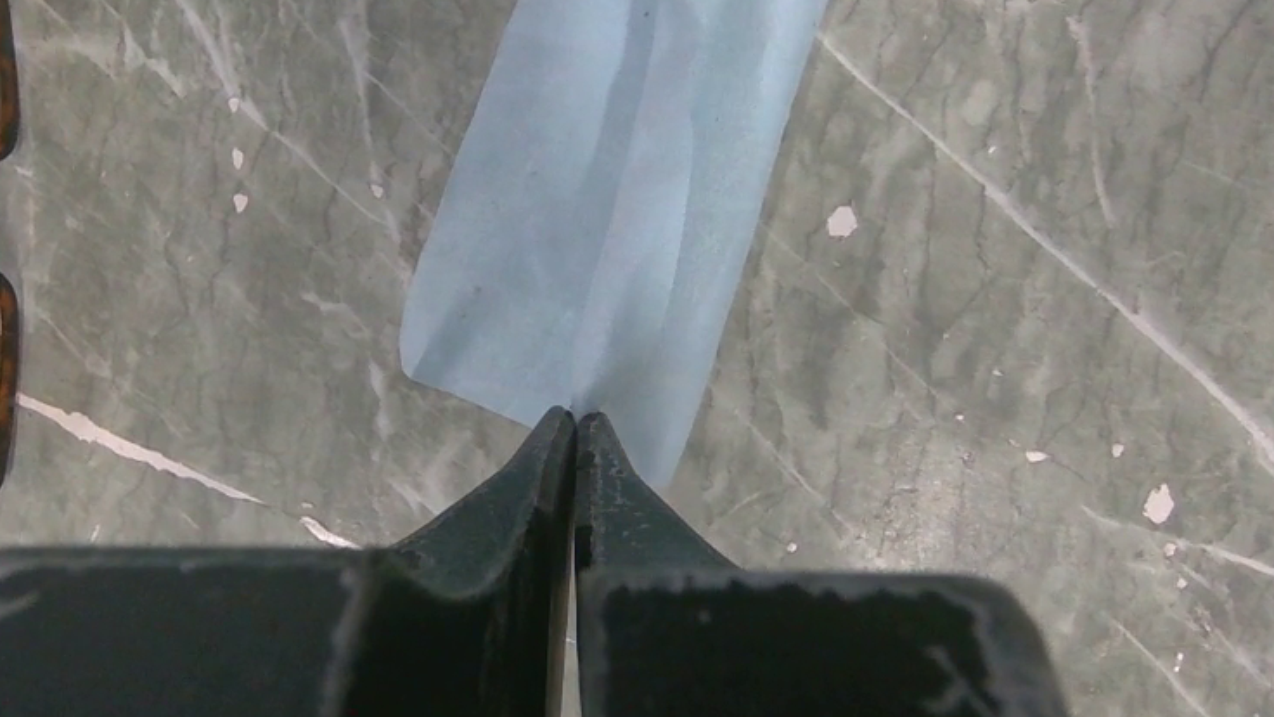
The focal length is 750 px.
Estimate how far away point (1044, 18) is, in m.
0.164
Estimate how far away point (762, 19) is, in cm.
16.9
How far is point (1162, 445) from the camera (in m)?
0.165
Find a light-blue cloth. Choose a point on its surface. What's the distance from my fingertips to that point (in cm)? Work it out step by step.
Where the fingertips would meet: at (578, 423), depth ≈ 14.9 cm
Light-blue cloth: at (598, 213), depth ≈ 17.5 cm
Ahead = object depth - fingertip depth = 17.5 - 14.9 = 2.6 cm
Right of the fingertips ≈ 0.3 cm
Down from the fingertips ≈ -4.6 cm
Distance = √(ahead² + right² + down²) = √(2.6² + 0.3² + (-4.6)²) = 5.3 cm
